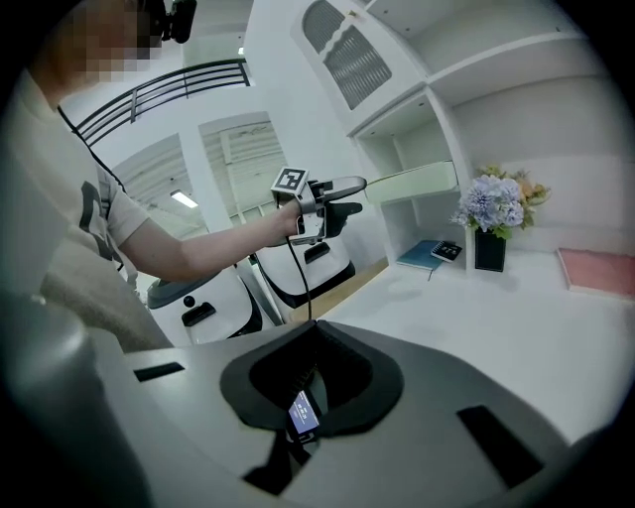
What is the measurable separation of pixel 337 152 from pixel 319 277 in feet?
2.39

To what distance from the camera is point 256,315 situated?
726 millimetres

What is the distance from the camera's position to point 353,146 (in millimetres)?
426

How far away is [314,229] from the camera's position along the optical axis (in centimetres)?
28.0

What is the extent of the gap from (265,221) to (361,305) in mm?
332

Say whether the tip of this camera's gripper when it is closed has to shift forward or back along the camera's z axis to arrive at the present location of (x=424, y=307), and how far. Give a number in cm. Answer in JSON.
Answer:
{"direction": "forward", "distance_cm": 19.5}

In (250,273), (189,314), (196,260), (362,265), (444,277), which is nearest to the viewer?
(196,260)

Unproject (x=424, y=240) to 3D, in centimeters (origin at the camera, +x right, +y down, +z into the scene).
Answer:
(44.0, -4.3, 55.4)

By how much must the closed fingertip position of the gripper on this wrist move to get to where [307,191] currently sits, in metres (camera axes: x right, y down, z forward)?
(-0.016, -0.162, 0.159)

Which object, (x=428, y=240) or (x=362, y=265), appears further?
(x=362, y=265)

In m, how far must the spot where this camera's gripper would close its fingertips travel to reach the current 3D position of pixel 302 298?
0.69

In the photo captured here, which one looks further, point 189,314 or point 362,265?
point 362,265

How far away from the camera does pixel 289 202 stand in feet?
0.94

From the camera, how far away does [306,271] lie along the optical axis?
29.67 inches

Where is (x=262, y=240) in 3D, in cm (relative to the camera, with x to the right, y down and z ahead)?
(-12.0, -2.1, 30.4)

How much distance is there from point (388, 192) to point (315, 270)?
1.720ft

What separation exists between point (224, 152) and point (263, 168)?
4.674 feet

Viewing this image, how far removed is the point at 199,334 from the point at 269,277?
454mm

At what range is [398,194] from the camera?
34.5 cm

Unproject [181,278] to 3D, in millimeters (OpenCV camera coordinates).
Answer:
(-306, 61, 260)

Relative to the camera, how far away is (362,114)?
0.32m

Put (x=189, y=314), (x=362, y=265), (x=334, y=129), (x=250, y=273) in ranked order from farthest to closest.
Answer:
(x=250, y=273) > (x=362, y=265) > (x=334, y=129) > (x=189, y=314)

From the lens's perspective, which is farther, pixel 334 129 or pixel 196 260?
pixel 334 129

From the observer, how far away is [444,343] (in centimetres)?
20.3

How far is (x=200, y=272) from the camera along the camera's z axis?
0.28 m

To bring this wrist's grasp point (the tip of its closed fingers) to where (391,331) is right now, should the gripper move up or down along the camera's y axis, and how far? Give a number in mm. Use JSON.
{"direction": "down", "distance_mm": 126}

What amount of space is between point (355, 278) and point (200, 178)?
148.3cm
